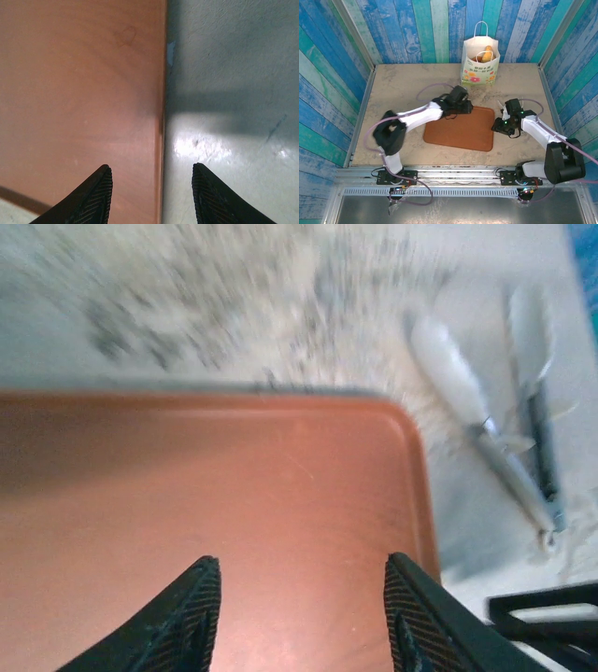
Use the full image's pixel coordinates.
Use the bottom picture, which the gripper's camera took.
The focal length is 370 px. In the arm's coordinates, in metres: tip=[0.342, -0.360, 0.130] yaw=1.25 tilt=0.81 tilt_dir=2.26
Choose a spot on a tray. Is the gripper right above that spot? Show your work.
Tray: at (234, 495)
Spot straight below the gripper: (200, 547)
Error right in the image: about 0.017 m
Error up in the image: about 0.028 m
Image right, in the arm's axes = (cos(yaw), sin(yaw)) = (cos(1.25), sin(1.25)) = (0.315, 0.949)
Image up, in the arm's axes = (-sin(yaw), cos(yaw)) = (-0.949, 0.315)
Move = error right * image right + error up * image up = 0.017 * (0.315, 0.949) + 0.028 * (-0.949, 0.315) = (-0.021, 0.025) m
Goal = tip + move = (0.342, -0.360) + (-0.021, 0.025) = (0.321, -0.335) m
Distance to move = sqrt((-0.021)^2 + 0.025^2) = 0.033 m
Lined up (within 0.02 m)? 0.033 >= 0.02, so no
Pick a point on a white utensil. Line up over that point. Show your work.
White utensil: at (467, 401)
Spot straight below the gripper: (200, 547)
Error right in the image: about 0.194 m
Error up in the image: about 0.104 m
Image right, in the arm's axes = (cos(yaw), sin(yaw)) = (cos(1.25), sin(1.25)) = (0.315, 0.949)
Image up, in the arm's axes = (-sin(yaw), cos(yaw)) = (-0.949, 0.315)
Move = error right * image right + error up * image up = 0.194 * (0.315, 0.949) + 0.104 * (-0.949, 0.315) = (-0.038, 0.217) m
Goal = tip + move = (0.342, -0.360) + (-0.038, 0.217) = (0.304, -0.143) m
Distance to move = sqrt((-0.038)^2 + 0.217^2) = 0.220 m
Lined up to begin with (within 0.02 m)? 0.220 >= 0.02, so no
